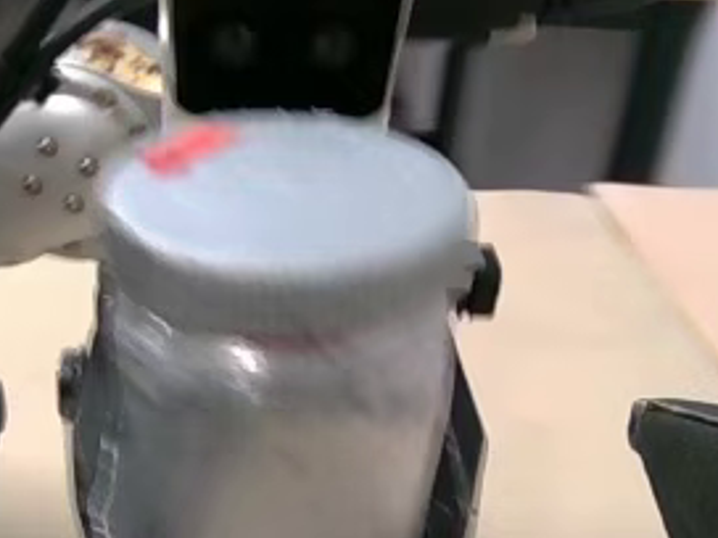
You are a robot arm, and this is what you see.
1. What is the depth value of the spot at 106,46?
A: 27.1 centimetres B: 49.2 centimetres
A
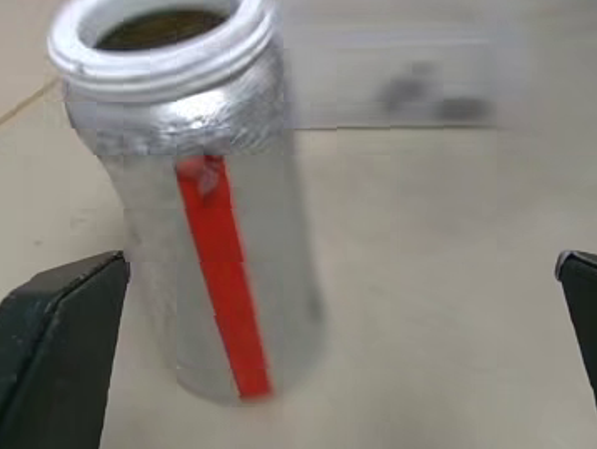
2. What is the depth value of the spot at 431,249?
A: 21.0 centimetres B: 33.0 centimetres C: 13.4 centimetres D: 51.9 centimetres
A
